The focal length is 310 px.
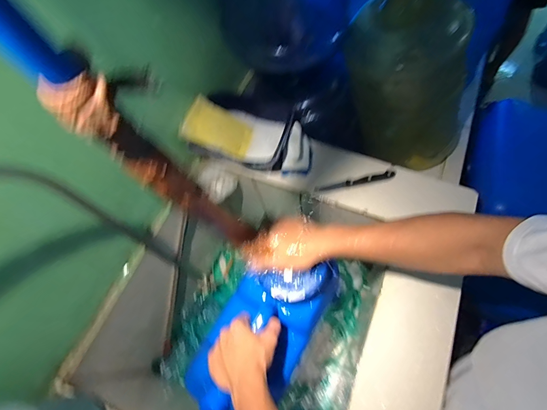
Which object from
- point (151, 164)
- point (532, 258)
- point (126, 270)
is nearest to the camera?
point (151, 164)

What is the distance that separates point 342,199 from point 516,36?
1.570 metres

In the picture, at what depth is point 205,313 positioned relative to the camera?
0.915m

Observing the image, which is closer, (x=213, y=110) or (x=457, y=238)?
(x=457, y=238)

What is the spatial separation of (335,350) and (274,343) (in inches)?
17.76

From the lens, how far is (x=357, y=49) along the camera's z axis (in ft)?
2.055

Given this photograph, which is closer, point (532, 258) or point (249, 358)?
point (532, 258)

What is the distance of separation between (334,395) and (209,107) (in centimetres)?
77.5

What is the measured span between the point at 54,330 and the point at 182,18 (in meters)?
0.592

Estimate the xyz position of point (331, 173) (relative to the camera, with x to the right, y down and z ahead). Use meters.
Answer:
(0.131, -0.070, 0.676)

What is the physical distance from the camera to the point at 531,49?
1782 millimetres

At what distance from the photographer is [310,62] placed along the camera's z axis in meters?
0.645

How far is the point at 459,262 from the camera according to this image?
0.373 metres

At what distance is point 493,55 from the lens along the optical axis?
1559 mm

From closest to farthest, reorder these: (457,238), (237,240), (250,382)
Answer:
(457,238) → (250,382) → (237,240)

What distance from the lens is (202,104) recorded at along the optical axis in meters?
0.668

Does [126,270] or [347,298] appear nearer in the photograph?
[126,270]

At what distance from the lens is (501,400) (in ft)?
0.960

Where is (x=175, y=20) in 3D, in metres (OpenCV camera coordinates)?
(-0.179, -0.343, 0.600)

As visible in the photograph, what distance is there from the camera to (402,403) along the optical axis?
487mm

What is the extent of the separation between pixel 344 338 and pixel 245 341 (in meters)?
0.483

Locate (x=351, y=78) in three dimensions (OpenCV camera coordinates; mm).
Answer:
(180, -290, 696)

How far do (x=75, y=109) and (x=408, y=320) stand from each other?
0.572 m
